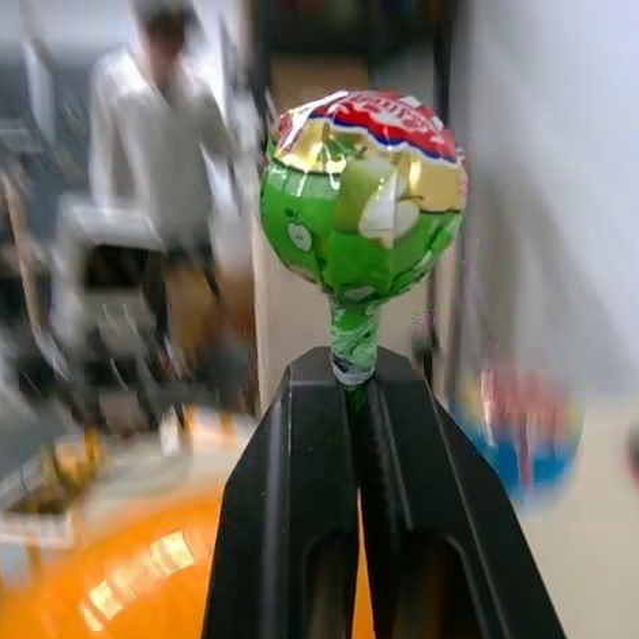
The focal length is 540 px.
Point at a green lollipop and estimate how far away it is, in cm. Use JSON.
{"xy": [363, 188], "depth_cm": 6.8}
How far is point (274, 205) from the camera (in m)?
0.07
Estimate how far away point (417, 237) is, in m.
0.07
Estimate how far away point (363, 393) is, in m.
0.08
